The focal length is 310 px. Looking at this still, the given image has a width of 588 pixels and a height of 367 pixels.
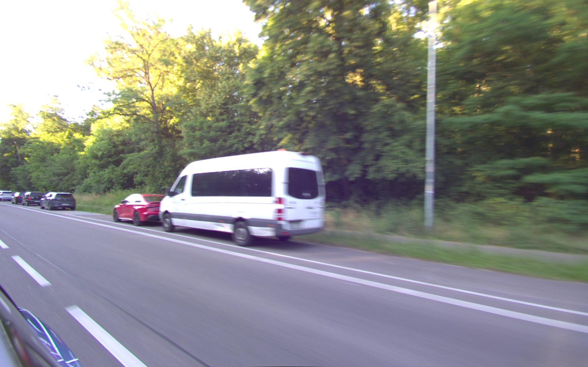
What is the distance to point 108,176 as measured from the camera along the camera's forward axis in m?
38.5

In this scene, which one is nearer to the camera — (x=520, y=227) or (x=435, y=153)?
(x=520, y=227)

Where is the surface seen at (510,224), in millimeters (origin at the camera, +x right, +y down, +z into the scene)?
(7344, 1365, 10127)

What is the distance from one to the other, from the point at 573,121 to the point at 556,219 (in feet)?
9.39

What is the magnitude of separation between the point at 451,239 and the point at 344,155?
17.0ft

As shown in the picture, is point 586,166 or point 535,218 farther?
point 586,166

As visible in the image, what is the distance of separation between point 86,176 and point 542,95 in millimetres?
45955

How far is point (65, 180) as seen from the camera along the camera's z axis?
1813 inches

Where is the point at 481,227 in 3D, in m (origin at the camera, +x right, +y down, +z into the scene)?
(6.53, 1.47, 10.40)

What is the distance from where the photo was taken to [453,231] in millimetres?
10885

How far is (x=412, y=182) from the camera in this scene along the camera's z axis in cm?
1323

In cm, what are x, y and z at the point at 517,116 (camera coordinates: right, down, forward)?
(749, -211, 1006)

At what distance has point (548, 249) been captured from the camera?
8612mm

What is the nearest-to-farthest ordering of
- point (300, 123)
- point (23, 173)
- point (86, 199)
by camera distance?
point (300, 123)
point (86, 199)
point (23, 173)

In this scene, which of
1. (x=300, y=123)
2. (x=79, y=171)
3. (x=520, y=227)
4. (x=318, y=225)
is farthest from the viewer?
(x=79, y=171)

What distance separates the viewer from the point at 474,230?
32.5 ft

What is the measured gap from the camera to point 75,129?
62550 mm

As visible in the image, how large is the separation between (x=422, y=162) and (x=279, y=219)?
21.3 feet

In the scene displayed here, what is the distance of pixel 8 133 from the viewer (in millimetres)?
70399

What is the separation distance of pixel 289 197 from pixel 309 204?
0.80 meters

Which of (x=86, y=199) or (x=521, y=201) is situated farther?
(x=86, y=199)

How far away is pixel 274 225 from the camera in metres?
7.69

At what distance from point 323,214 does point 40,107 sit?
74.0 m
